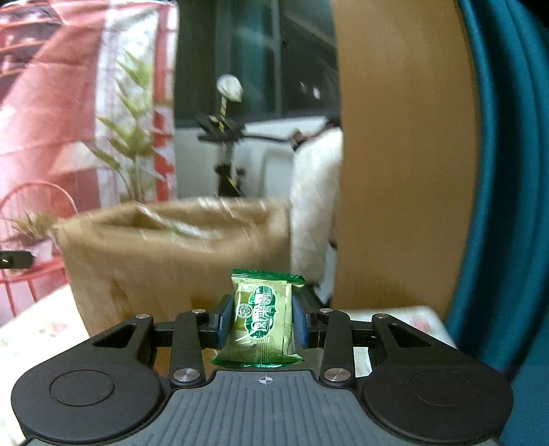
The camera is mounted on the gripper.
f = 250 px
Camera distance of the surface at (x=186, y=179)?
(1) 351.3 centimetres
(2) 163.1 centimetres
(2)
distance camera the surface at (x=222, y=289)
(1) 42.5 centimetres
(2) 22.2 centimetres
(2)
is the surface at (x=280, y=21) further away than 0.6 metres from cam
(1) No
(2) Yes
(2)
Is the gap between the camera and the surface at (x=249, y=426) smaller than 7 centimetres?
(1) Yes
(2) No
(1)
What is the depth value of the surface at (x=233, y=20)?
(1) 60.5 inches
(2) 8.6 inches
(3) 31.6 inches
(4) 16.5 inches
(1)
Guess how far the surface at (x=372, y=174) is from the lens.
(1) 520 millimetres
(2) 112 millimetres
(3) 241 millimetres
(1)
